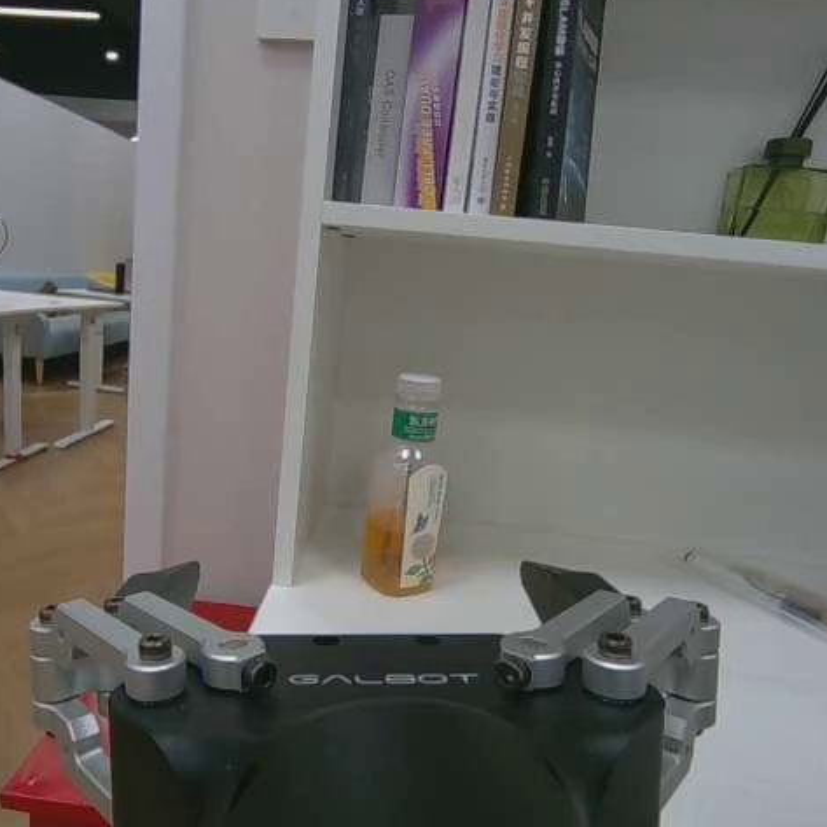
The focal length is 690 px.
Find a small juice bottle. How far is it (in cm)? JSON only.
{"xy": [406, 481], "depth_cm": 61.3}
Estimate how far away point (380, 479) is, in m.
0.63
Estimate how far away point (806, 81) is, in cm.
70.8
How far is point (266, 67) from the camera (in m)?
0.78
